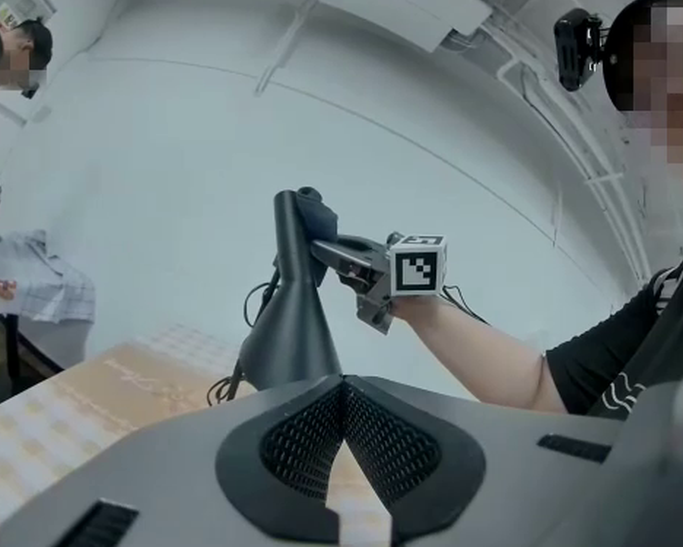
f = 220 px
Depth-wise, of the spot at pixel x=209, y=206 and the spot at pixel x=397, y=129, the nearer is the spot at pixel x=209, y=206.
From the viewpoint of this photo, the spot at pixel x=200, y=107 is 0.940 meters away.
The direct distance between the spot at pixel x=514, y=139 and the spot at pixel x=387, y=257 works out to 2.214 meters.
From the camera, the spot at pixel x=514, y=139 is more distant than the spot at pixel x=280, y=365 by 1.249 meters.
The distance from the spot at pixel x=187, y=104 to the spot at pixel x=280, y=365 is 1.516 meters.
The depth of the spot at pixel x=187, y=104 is 0.919 meters.
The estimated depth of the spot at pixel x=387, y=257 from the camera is 0.316 meters.
